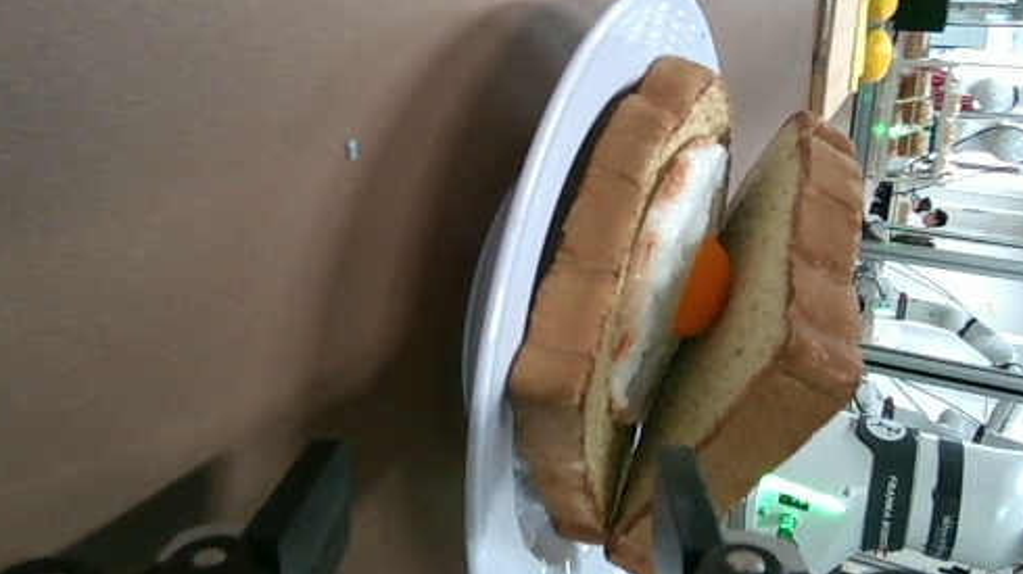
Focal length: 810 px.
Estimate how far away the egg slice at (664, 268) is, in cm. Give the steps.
True size: about 8.6 cm
Edge pixels: (614, 416), (708, 140)
Size in pixels = sqrt((708 - 614)^2 + (416 - 140)^2) = 292 px
Distance from the camera = focal length * true size / size in pixels = 810 * 8.6 / 292 = 23.9 cm
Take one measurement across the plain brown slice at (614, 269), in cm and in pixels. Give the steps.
True size: about 13.5 cm
Edge pixels: (543, 501), (679, 60)
Size in pixels = sqrt((679 - 543)^2 + (501 - 60)^2) = 461 px
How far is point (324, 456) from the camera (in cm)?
14.9
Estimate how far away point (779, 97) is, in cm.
67.7
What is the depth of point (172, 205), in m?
0.133
